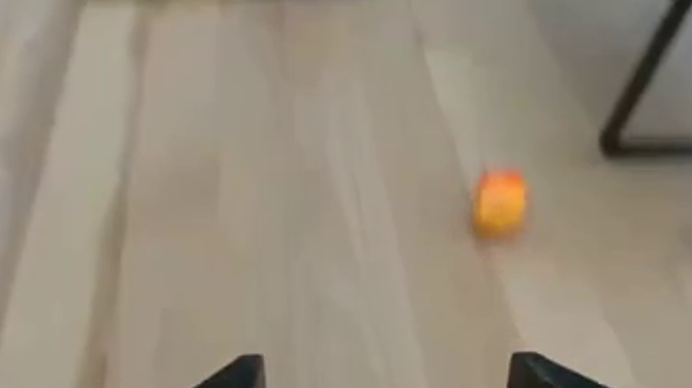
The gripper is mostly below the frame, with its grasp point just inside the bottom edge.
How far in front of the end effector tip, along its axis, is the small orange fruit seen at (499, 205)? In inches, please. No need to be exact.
8
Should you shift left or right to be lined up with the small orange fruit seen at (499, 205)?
right
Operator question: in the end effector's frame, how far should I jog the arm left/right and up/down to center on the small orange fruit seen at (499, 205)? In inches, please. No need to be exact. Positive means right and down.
(3, 1)
